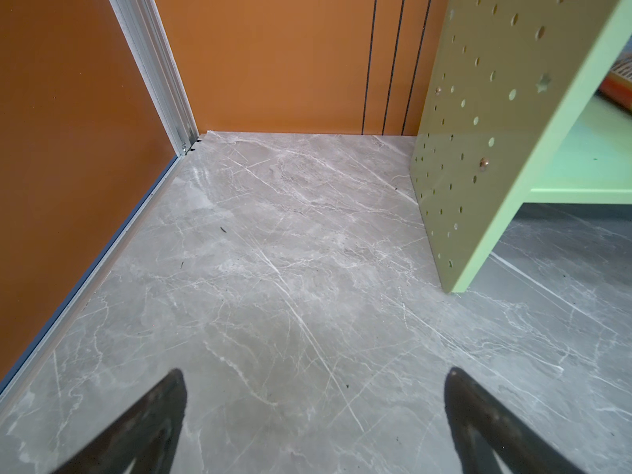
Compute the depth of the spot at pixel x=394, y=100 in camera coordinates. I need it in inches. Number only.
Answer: 17.8
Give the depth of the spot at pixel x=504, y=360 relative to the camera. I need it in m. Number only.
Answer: 0.222
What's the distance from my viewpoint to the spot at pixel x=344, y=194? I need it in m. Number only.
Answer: 0.365
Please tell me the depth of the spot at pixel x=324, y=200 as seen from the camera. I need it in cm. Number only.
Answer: 35.8
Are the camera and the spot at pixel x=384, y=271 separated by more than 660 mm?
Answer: no
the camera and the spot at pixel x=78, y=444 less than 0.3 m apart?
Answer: yes
